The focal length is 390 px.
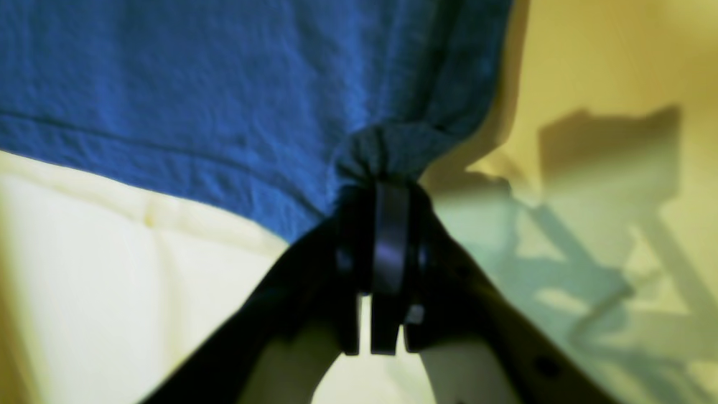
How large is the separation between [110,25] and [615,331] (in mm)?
298

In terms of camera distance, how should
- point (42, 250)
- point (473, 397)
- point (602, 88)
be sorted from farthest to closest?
point (42, 250) > point (602, 88) > point (473, 397)

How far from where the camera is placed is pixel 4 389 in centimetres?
43.9

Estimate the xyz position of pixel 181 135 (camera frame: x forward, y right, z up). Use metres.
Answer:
(0.221, -0.097, 0.036)

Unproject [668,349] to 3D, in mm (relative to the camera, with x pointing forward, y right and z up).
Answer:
(148, 126, -60)

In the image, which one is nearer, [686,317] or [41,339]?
[686,317]

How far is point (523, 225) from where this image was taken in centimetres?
16.2

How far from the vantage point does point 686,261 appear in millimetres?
138

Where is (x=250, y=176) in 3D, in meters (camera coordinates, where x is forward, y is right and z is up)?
(0.205, -0.055, 0.013)

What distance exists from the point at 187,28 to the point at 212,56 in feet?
0.062

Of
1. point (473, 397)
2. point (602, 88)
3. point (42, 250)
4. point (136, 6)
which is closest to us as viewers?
point (473, 397)

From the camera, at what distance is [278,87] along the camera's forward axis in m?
0.187

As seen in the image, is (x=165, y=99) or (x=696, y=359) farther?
(x=165, y=99)

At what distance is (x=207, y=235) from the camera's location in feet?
0.807

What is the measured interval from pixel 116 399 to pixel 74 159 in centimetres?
21.6

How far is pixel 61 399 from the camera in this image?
0.389 metres

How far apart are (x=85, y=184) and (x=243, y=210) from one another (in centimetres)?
15.0

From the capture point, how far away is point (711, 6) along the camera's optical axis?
0.385 feet

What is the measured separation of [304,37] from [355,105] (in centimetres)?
3.7

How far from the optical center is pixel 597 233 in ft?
0.493

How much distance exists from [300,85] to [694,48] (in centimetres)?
14.7

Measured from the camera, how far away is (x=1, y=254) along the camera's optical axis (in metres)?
0.368

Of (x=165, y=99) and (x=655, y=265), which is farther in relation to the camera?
(x=165, y=99)
